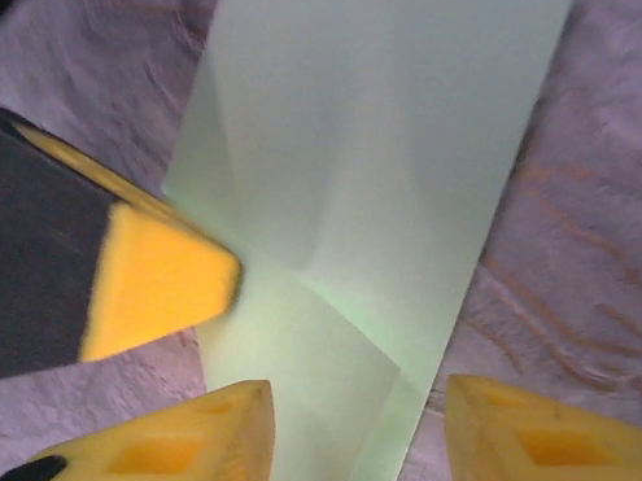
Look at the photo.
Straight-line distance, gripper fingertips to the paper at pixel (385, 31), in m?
0.085
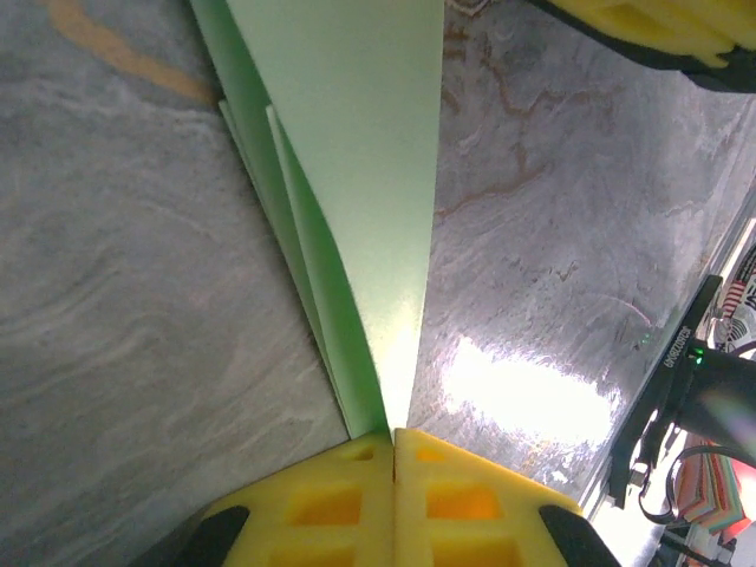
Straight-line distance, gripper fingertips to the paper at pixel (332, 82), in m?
0.070
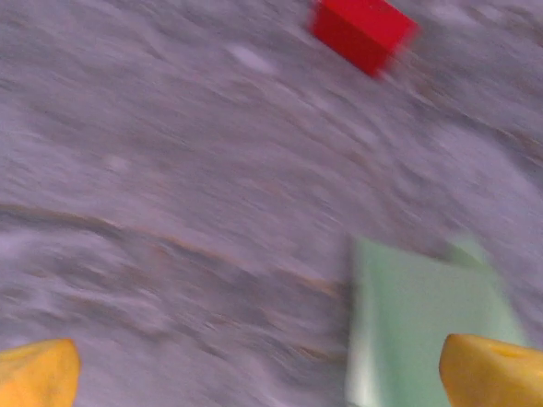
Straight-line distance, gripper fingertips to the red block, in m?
0.214
